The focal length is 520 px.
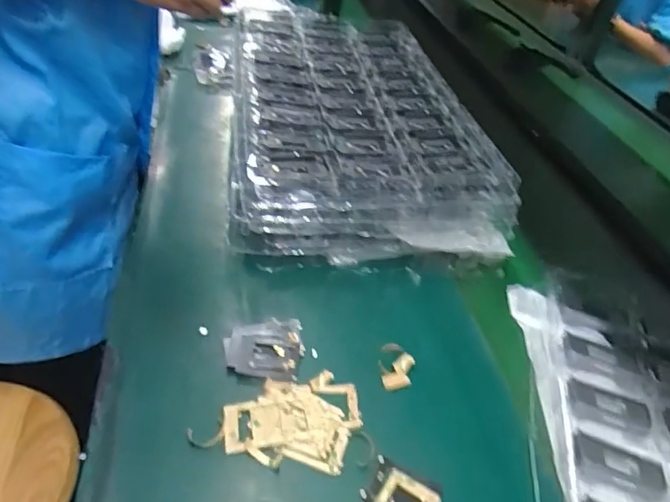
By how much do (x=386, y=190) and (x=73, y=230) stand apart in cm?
37.5

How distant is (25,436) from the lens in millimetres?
710

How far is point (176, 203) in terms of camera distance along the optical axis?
66.1cm

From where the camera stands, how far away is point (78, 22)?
0.485m

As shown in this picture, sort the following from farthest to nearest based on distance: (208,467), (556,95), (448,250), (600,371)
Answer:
1. (556,95)
2. (448,250)
3. (600,371)
4. (208,467)

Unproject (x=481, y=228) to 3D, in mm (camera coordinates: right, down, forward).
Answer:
(167, -28, 580)

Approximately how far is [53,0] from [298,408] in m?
0.420

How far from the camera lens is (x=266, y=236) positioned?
550 millimetres

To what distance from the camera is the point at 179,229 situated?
618mm

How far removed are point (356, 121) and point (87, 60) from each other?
30.8 centimetres

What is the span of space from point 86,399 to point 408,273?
0.494 metres

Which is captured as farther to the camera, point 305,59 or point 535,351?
point 305,59

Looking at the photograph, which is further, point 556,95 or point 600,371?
point 556,95

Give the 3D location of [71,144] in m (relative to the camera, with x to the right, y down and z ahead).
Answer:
(-0.280, -0.116, 0.560)

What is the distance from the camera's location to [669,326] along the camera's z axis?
1.907 feet

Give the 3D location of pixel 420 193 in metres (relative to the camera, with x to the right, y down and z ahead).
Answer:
(0.095, -0.066, 0.562)

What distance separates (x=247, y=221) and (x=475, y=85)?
2.842 ft

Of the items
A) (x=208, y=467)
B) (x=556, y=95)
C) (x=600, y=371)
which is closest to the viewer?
(x=208, y=467)

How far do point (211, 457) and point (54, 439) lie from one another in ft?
1.289

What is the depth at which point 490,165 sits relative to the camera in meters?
0.593

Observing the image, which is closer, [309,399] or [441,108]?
[309,399]

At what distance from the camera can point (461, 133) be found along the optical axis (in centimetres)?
64.7

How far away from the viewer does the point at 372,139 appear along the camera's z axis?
2.022 ft
